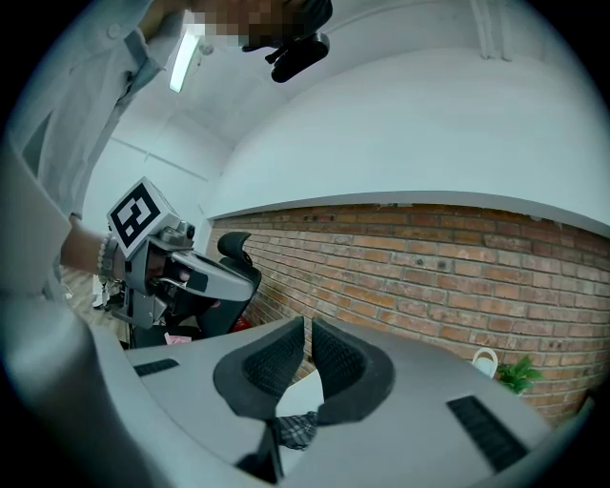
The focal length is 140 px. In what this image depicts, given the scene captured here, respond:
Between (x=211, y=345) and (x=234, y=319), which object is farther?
(x=234, y=319)

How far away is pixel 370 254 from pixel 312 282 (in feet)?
1.187

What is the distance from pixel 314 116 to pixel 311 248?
1.193 m

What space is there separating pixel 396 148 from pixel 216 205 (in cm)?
275.6

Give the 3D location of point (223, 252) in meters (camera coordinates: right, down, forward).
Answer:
(-0.602, 0.064, 0.968)

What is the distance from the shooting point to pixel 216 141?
284.1 centimetres

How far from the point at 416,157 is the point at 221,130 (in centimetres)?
403.5

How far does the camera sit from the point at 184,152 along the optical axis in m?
2.354

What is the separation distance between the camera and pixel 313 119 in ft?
3.449

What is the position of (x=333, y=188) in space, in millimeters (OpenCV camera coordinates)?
(141, -286, 712)

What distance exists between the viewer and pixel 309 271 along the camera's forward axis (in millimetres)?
855

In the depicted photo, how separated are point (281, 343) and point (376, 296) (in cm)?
62.0

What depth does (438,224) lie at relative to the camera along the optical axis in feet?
1.569

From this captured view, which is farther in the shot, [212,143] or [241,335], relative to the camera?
[212,143]

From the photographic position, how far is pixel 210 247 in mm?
2571

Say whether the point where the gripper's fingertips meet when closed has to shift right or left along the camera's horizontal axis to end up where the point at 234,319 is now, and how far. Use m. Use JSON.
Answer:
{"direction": "left", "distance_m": 0.387}

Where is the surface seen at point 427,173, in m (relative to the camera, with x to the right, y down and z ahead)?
(0.469, -0.269, 0.427)

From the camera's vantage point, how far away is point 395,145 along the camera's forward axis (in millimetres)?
533

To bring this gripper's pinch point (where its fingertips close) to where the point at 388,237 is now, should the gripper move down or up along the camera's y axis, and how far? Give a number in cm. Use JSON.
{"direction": "up", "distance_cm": 7.9}

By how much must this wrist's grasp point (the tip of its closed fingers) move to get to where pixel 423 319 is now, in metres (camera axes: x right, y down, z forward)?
(0.463, 0.243, 0.321)

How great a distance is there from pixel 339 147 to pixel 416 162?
1.506 ft

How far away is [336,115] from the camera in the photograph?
85.7cm

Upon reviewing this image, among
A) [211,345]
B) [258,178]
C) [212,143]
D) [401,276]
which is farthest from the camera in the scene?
[212,143]

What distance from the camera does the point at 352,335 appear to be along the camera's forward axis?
0.070m

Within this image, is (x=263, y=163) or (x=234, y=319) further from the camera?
(x=263, y=163)

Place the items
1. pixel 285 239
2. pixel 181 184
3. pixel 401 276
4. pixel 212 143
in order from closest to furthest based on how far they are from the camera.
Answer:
pixel 401 276 < pixel 285 239 < pixel 181 184 < pixel 212 143

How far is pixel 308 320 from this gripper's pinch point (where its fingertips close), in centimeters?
76.1
